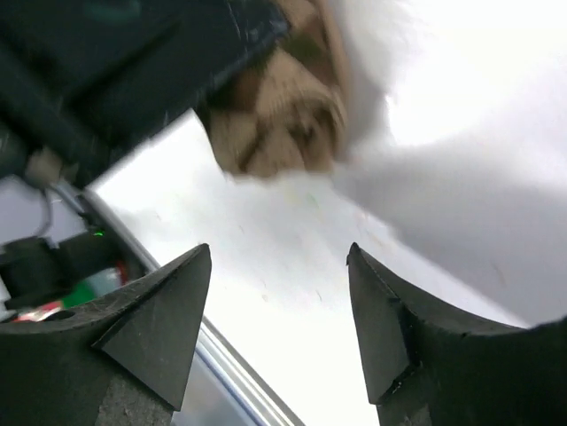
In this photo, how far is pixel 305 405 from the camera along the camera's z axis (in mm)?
285

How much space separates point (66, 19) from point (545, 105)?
0.478ft

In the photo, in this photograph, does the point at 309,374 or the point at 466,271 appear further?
the point at 309,374

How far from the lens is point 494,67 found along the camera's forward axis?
0.109 m

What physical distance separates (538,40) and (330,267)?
0.451ft

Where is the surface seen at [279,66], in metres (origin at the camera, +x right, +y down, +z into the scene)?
(-0.004, -0.053, 0.127)

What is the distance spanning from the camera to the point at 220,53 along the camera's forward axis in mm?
118

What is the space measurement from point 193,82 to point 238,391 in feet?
1.157

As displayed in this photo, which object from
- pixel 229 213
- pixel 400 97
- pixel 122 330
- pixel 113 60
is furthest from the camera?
pixel 229 213

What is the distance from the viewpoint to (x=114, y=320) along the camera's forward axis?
0.072 meters

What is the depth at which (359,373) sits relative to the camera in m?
0.217

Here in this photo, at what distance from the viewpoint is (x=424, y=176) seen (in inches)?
5.46

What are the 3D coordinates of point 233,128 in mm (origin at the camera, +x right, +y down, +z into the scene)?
(-22, -32, 137)

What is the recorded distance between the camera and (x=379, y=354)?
9.5 centimetres

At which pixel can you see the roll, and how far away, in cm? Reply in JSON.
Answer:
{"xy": [279, 124], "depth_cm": 13.5}

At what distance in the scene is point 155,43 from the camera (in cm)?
11.1

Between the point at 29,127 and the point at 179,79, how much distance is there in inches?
1.80

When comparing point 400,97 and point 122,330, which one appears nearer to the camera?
point 122,330
